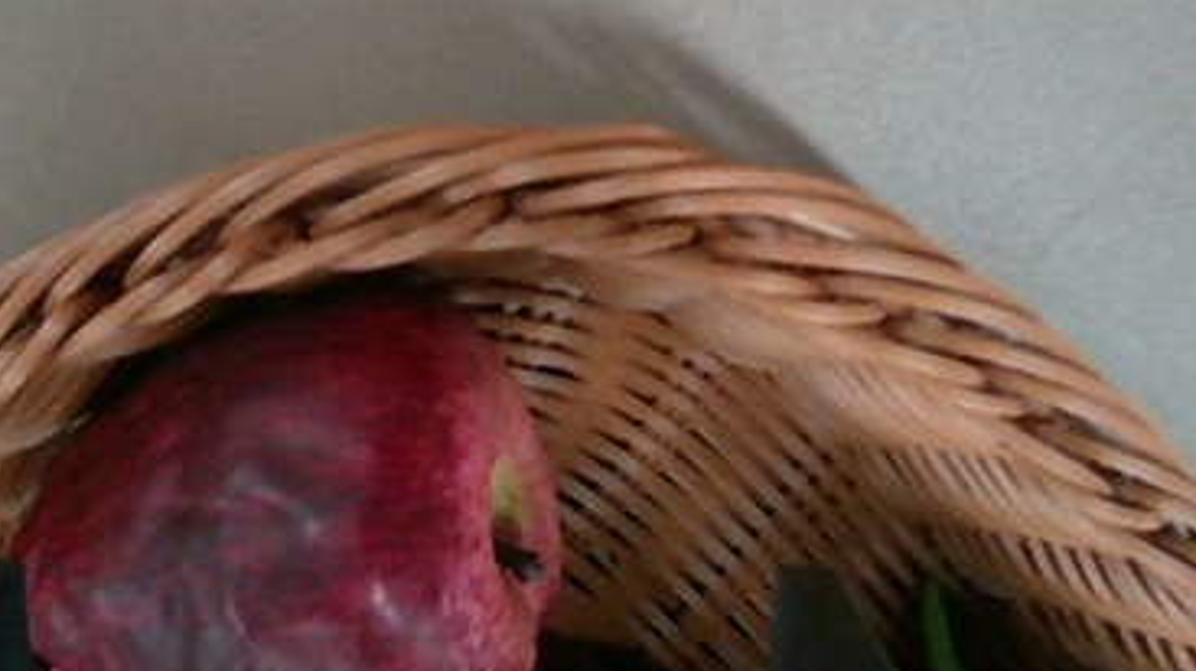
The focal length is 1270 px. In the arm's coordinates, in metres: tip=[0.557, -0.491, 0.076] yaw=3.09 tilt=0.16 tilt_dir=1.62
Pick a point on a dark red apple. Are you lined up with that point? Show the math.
Dark red apple: pixel (291, 555)
Going straight down, the gripper lands at: (400, 637)
Gap right in the image ≈ -0.014 m
Gap up in the image ≈ 0.011 m
Image right, in the arm's axes = (cos(yaw), sin(yaw)) = (cos(3.09), sin(3.09)) = (-0.999, 0.052)
Image up, in the arm's axes = (-sin(yaw), cos(yaw)) = (-0.052, -0.999)
Move = gap right × image right + gap up × image up = -0.014 × (-0.999, 0.052) + 0.011 × (-0.052, -0.999) = (0.013, -0.012) m
Target = tip + move = (0.557, -0.491) + (0.013, -0.012) = (0.570, -0.503) m
Length of the move = √(0.013² + (-0.012)²) = 0.018 m
Lined up (within 0.02 m)? 0.018 < 0.02, so yes
